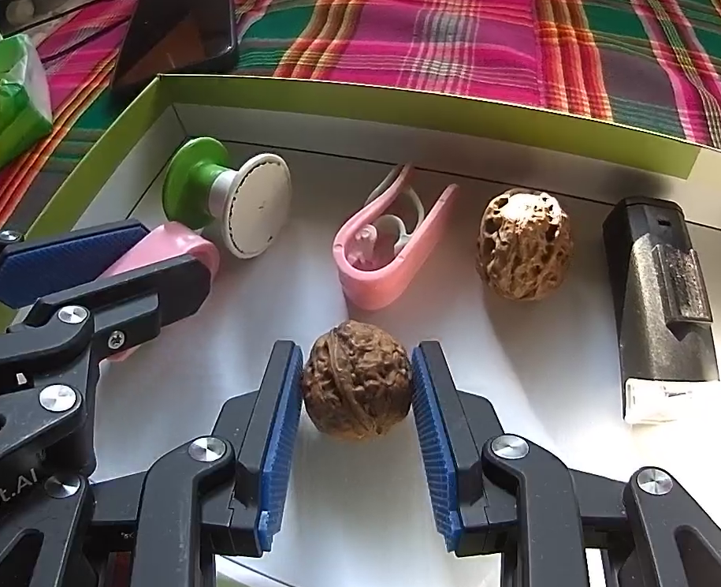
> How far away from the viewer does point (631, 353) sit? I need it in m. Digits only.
0.12
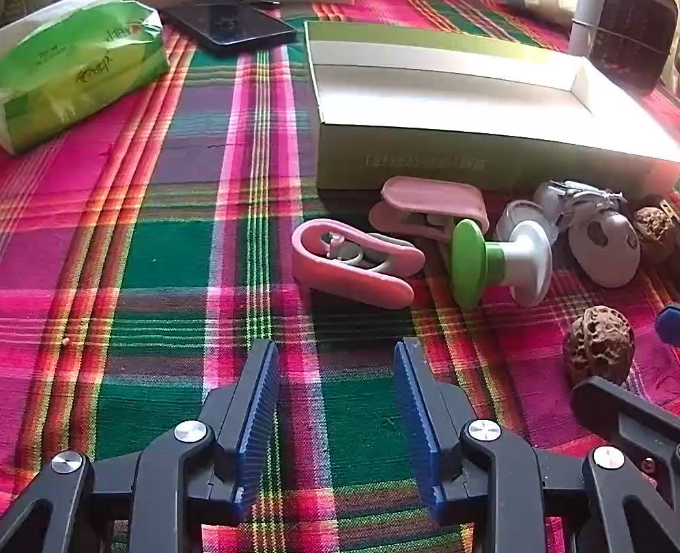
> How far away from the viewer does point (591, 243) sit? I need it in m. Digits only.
0.17
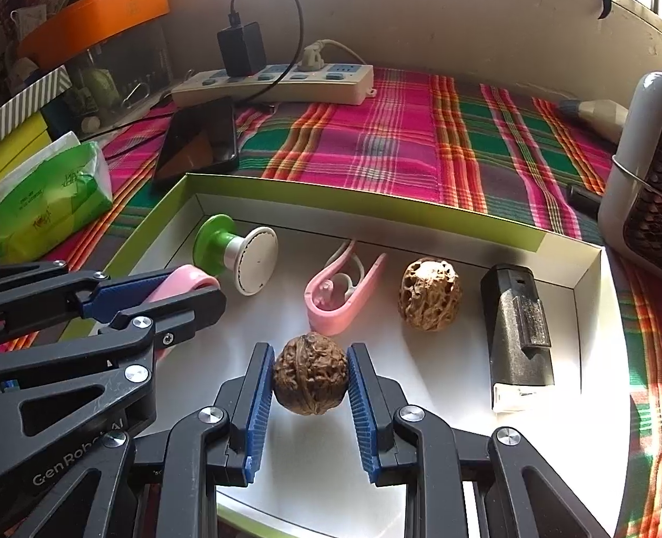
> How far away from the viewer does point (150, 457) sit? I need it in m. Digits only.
0.06
